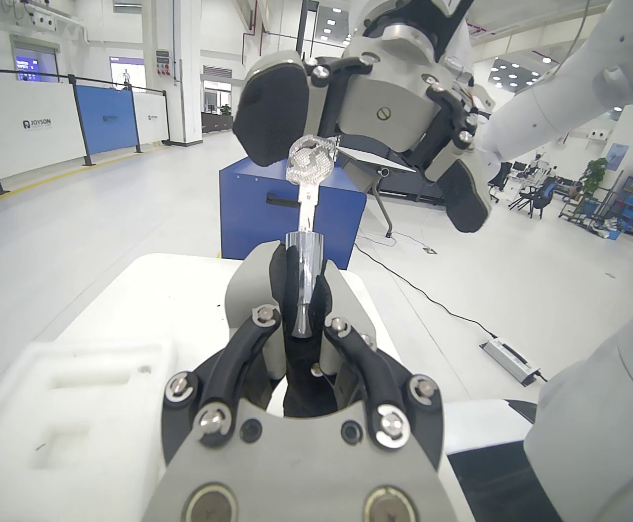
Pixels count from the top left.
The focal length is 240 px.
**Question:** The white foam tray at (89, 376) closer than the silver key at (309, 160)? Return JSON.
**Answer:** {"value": false}

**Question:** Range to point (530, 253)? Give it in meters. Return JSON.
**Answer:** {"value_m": 2.91}

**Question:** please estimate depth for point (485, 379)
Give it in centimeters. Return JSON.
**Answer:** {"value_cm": 117}

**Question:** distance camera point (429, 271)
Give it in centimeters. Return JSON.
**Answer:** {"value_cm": 209}

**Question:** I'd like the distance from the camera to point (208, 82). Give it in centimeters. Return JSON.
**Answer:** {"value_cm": 604}

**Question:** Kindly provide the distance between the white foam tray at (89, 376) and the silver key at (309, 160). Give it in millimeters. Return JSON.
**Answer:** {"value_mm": 393}

